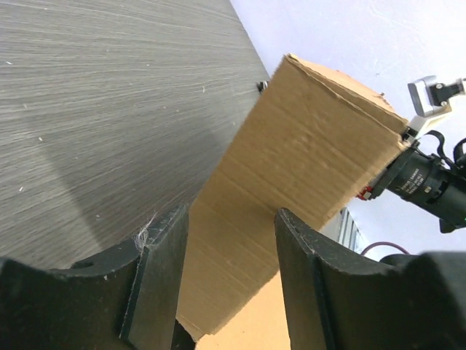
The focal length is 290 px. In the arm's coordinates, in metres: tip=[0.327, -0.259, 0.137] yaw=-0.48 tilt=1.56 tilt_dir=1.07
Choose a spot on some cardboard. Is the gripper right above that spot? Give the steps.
Cardboard: pixel (319, 134)
Where the gripper would land: (225, 210)
Gap right in the image ≈ -0.001 m
Gap up in the image ≈ 0.017 m
Image right, in the arm's axes = (cos(yaw), sin(yaw)) = (cos(-0.48), sin(-0.48)) = (0.887, -0.462)
Image up, in the arm's axes = (-sin(yaw), cos(yaw)) = (0.462, 0.887)
Move = gap right × image right + gap up × image up = -0.001 × (0.887, -0.462) + 0.017 × (0.462, 0.887) = (0.007, 0.016) m
Target = tip + move = (0.327, -0.259) + (0.007, 0.016) = (0.334, -0.243) m
Length of the move = √(0.007² + 0.016²) = 0.017 m
Lined up (within 0.02 m)? 0.017 < 0.02, so yes
